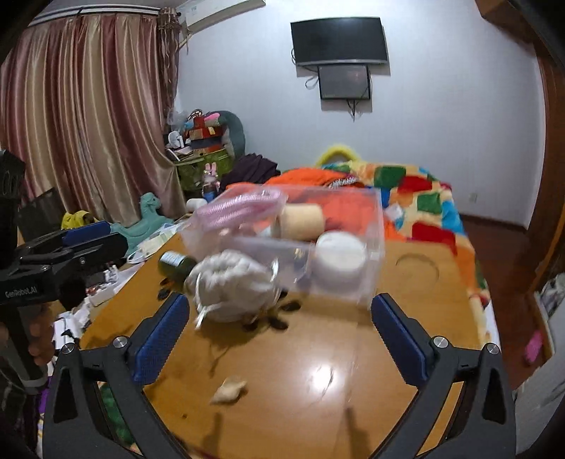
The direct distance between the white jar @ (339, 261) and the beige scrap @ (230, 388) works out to 6.2 inches.
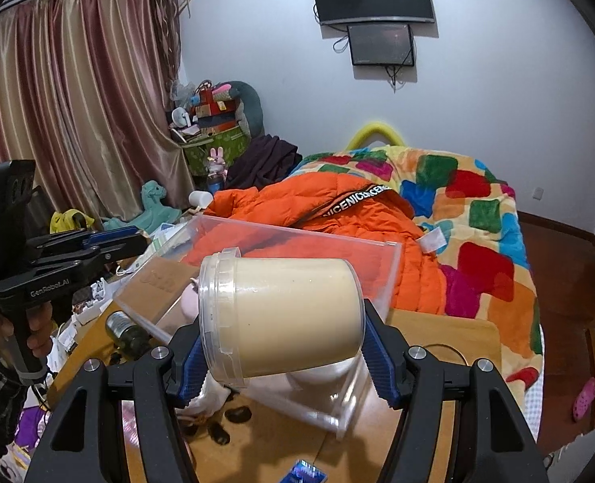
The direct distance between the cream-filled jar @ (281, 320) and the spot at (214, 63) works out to 89.6 inches.
